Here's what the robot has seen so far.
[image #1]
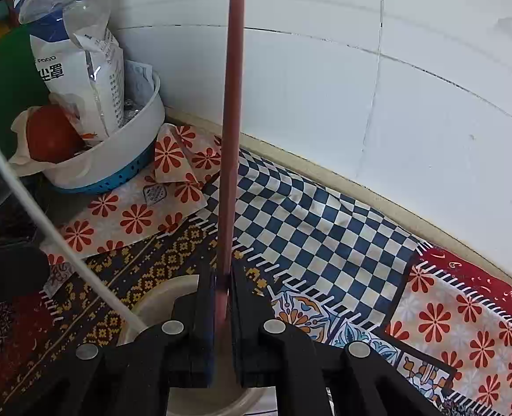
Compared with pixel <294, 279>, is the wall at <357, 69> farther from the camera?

nope

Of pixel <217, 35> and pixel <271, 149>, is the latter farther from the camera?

yep

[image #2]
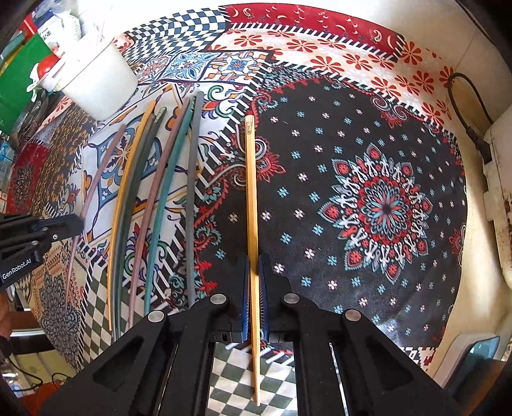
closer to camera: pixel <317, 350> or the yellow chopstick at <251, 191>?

pixel <317, 350>

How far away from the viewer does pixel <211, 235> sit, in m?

approximately 0.138 m

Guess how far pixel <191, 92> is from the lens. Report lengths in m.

approximately 0.176 m

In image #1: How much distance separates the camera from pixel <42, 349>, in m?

approximately 0.207 m

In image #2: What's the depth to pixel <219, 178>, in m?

approximately 0.147 m

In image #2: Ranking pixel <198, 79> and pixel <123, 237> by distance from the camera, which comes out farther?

pixel <198, 79>

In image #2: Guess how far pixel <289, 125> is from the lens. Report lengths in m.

approximately 0.152 m

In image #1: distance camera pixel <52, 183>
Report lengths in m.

approximately 0.251 m

